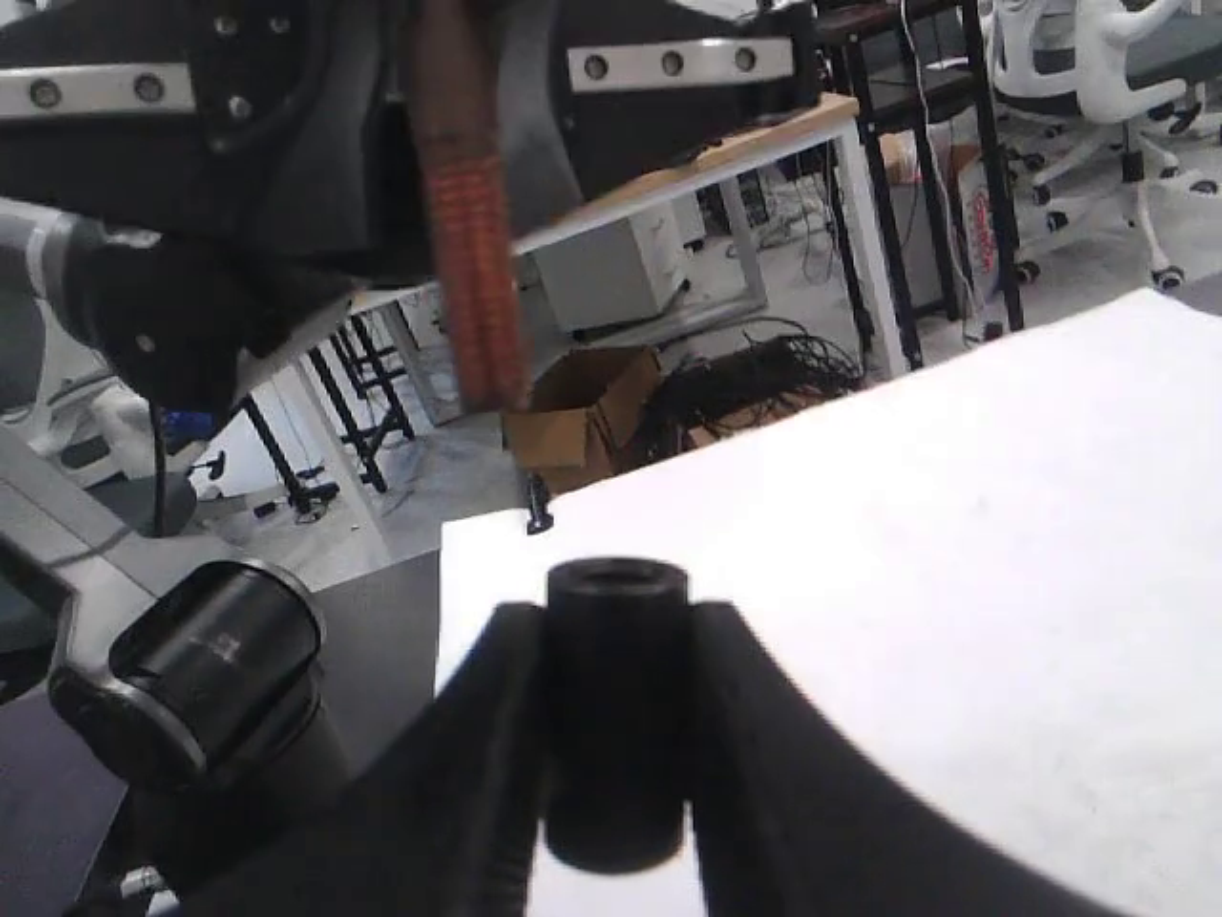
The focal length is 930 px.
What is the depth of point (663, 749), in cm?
10.7
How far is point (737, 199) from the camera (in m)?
3.003
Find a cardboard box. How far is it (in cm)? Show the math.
Position in the image: (569, 438)
Edge pixels: (507, 444), (652, 392)
Size in pixels = sqrt((652 - 507)**2 + (444 - 392)**2) = 154 px
Physical size ~ 36.3 cm
Distance = focal length * physical size / size in pixels = 930 * 36.3 / 154 = 219.2 cm
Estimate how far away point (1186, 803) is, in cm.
37.2
